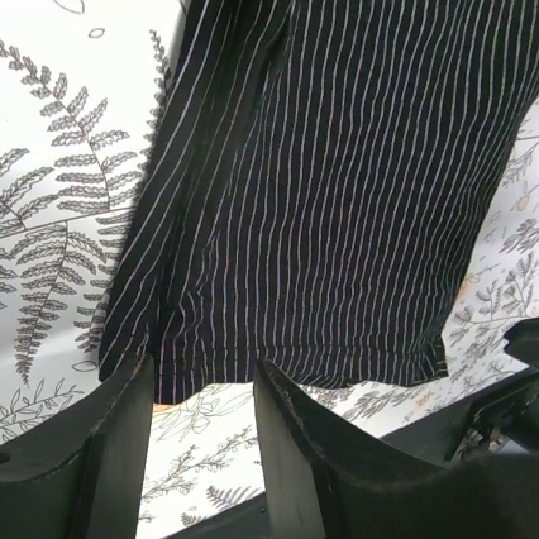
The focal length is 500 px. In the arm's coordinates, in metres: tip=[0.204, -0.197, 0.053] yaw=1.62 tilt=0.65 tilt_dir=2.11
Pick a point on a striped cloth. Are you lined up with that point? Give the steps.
Striped cloth: at (335, 138)
Where the gripper would land, going straight down: (150, 316)
Error right in the picture: about 0.073 m
Error up in the picture: about 0.051 m
Picture right, in the arm's axes = (cos(yaw), sin(yaw)) = (cos(1.62), sin(1.62)) = (-0.049, 0.999)
Picture up, in the arm's axes = (-sin(yaw), cos(yaw)) = (-0.999, -0.049)
Move = error right * picture right + error up * picture up = 0.073 * (-0.049, 0.999) + 0.051 * (-0.999, -0.049) = (-0.055, 0.070) m
Goal = tip + move = (0.204, -0.197) + (-0.055, 0.070) = (0.149, -0.127) m
Length of the move = sqrt((-0.055)^2 + 0.070^2) = 0.089 m
Lined up (within 0.02 m)? 0.089 >= 0.02, so no
